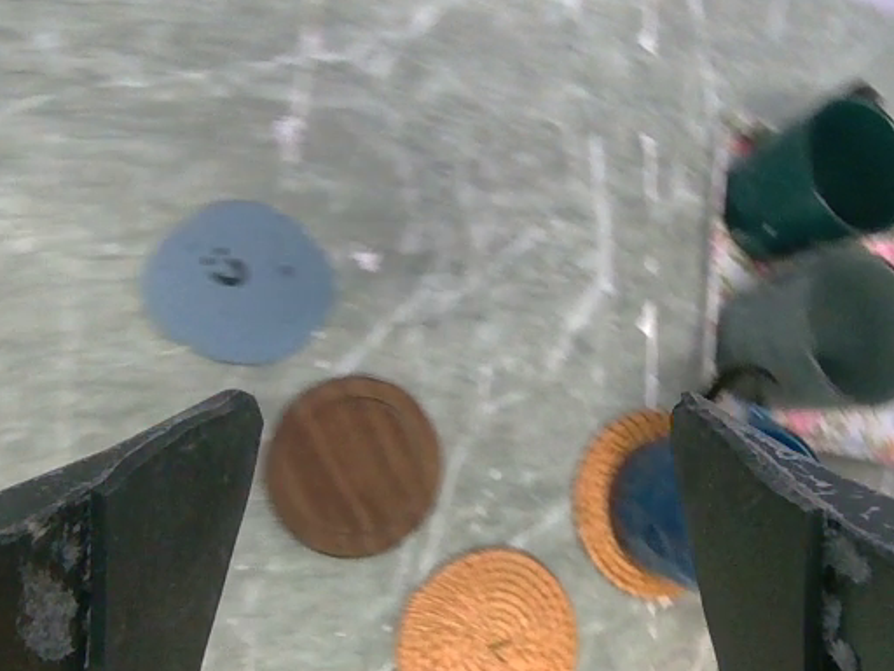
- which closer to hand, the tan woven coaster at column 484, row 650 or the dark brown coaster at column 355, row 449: dark brown coaster
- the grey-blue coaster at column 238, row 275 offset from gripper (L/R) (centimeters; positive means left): 12.3
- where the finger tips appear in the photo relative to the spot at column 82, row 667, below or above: above
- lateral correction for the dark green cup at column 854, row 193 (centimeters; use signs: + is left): -23.5
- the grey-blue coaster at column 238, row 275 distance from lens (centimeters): 38.1
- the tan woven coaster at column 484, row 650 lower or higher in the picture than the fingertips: lower
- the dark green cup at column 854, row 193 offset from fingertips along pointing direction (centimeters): 28.4
